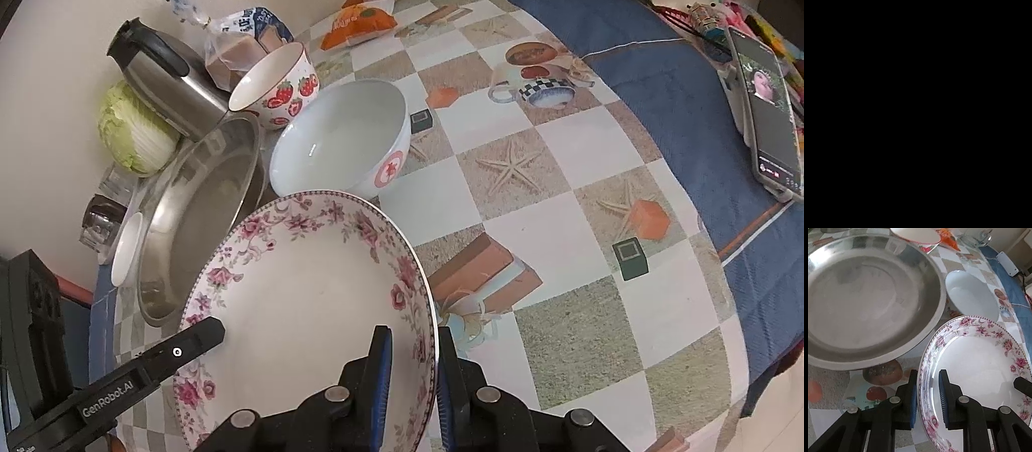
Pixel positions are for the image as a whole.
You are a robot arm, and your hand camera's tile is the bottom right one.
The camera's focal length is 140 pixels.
> Work out which of the point at (953, 432) and the steel pan near (860, 299) is closer to the camera.
point at (953, 432)
> how far away is the floral plate near (981, 364) from the camera in this shot
(in inches) Just the number.
6.3
> Which has the larger depth value, the point at (984, 391) or the point at (863, 435)?
point at (984, 391)
> Which of these is closer to the viewer: the point at (820, 361) or the point at (1005, 387)?
point at (820, 361)
> What's the depth to the point at (956, 378), in inches? Just the number.
5.7
> the depth at the point at (898, 422), in inches? Just the number.
2.6
> Based on this photo, what's the distance between the point at (953, 432) and the floral plate near (981, 364), in inches? Just the number.
3.6
